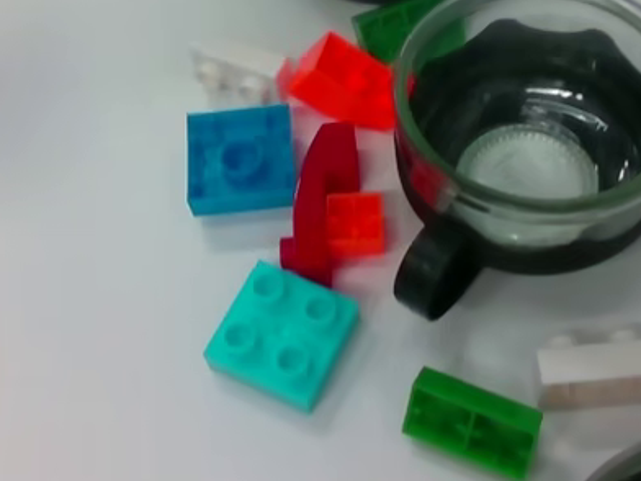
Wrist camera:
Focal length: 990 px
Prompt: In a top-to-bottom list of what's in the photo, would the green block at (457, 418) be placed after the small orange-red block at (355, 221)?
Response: Yes

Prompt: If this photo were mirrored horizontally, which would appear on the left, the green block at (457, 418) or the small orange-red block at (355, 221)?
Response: The green block

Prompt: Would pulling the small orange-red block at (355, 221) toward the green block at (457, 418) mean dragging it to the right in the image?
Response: Yes

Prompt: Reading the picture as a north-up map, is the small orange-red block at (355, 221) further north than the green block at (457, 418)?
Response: Yes

